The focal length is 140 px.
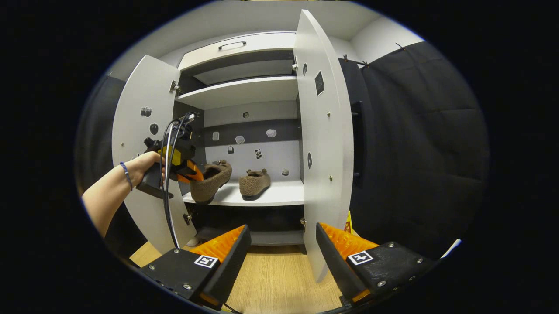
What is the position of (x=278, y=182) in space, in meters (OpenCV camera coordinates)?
(-0.009, 0.120, 0.650)

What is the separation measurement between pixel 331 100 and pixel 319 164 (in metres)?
0.13

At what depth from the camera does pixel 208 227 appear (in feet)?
1.67

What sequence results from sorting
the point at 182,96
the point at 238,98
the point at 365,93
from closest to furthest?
1. the point at 182,96
2. the point at 238,98
3. the point at 365,93

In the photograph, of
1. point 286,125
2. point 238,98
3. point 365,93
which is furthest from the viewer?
point 365,93

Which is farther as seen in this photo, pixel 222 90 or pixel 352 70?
pixel 352 70

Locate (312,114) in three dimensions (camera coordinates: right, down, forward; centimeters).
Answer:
(6.6, -10.7, 26.8)

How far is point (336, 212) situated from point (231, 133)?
65.1 cm

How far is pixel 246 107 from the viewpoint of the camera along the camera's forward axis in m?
0.66

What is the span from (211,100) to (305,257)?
885mm

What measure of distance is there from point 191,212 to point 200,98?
1.860ft

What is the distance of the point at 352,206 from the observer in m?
0.93

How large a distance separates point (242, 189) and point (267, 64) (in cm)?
63.9

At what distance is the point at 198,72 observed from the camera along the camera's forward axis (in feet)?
1.47

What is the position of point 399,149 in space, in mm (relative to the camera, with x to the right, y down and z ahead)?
(807, -87, 677)

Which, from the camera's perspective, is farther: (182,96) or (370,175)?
(370,175)

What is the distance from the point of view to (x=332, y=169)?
19.1 centimetres

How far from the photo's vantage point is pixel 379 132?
0.82 meters

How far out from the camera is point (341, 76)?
138mm

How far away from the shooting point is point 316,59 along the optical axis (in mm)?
178

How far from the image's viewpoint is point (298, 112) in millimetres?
599

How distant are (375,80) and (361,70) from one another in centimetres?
19.0

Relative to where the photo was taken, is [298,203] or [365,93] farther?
[365,93]
